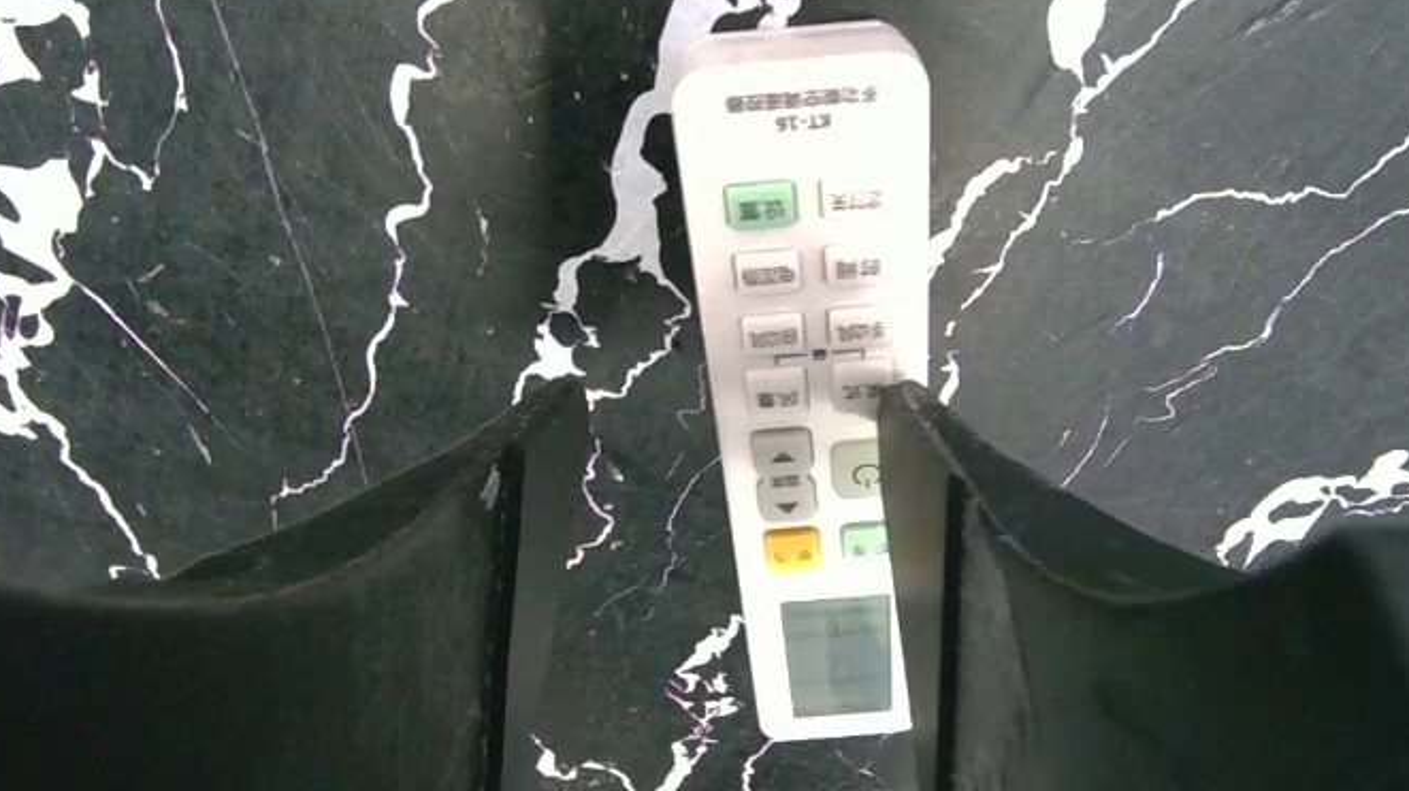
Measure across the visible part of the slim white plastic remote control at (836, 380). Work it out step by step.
True span ≈ 3.4 cm
Opposite edges: (713, 391), (924, 373)
Apparent span = √((924 − 713)² + (391 − 373)²) = 212 px
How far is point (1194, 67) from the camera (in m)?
0.145
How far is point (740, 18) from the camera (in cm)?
13.9
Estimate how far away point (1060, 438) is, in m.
0.183
